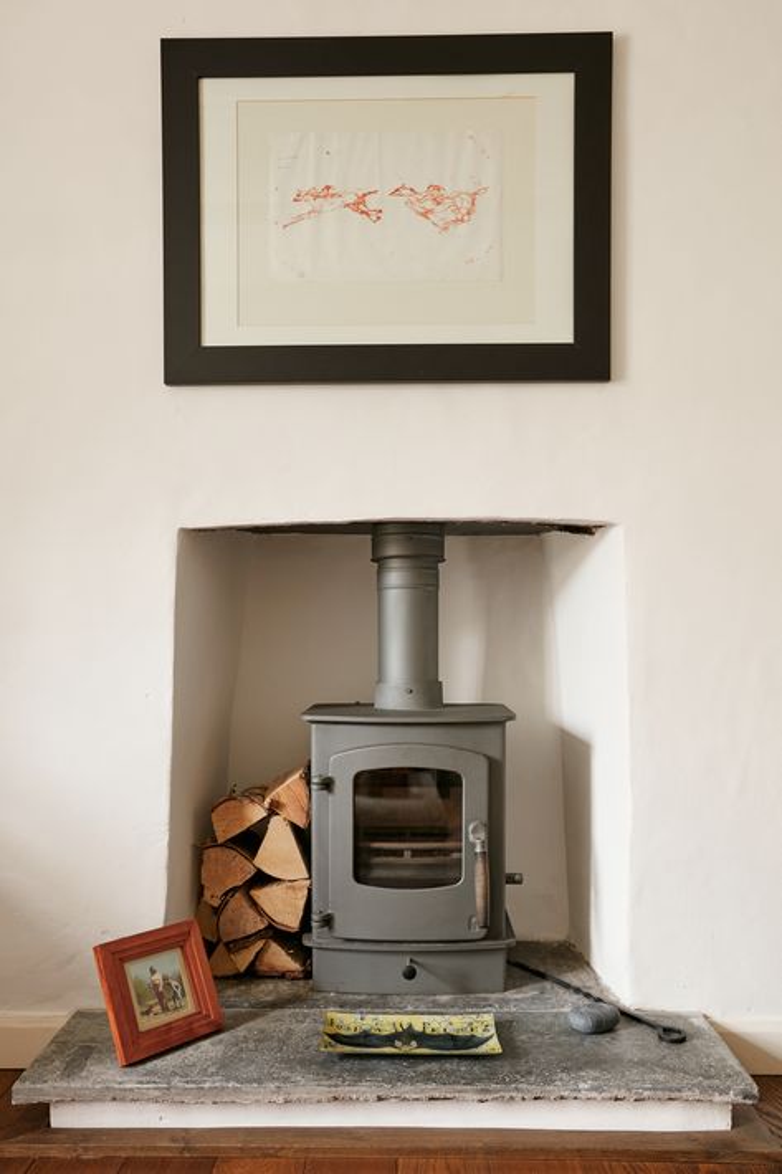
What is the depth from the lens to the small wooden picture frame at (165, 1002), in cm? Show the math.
Edge pixels: (141, 932), (172, 1050)
Real size across the line of sight: about 24.4 cm
Size in pixels = sqrt((172 - 141)^2 + (1050 - 932)^2) = 122 px
Focal length: about 1020 px
Distance = focal length * real size / size in pixels = 1020 * 24.4 / 122 = 204.0 cm
